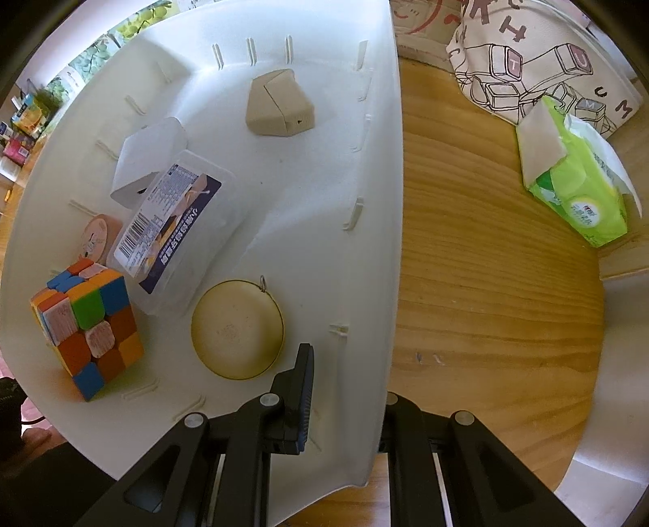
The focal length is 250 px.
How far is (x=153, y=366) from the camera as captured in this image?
12.5 cm

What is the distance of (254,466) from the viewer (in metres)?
0.054

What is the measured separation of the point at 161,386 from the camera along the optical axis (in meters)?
0.124

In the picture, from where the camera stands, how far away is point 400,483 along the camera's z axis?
47mm

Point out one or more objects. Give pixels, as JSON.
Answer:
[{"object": "puzzle cube", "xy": [87, 328]}]
